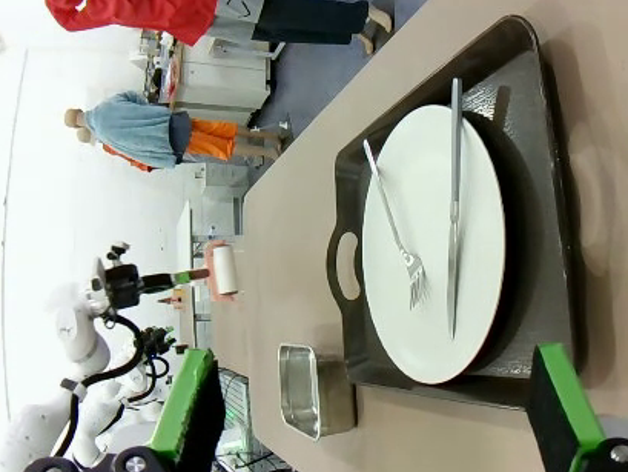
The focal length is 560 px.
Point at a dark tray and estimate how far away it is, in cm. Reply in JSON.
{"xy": [510, 88], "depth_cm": 43.8}
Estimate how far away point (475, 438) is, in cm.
46.7
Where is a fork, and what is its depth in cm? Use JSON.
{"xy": [413, 265], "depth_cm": 54.7}
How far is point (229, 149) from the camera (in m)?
3.529
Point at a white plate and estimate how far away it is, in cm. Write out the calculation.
Position in the image: (413, 160)
Edge pixels: (433, 106), (433, 383)
Apparent size = 383 − 106 = 277 px
Real size ≈ 25.4 cm
Depth = focal length × real size / apparent size = 560 × 25.4 / 277 = 51.4 cm
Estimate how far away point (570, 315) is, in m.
0.344
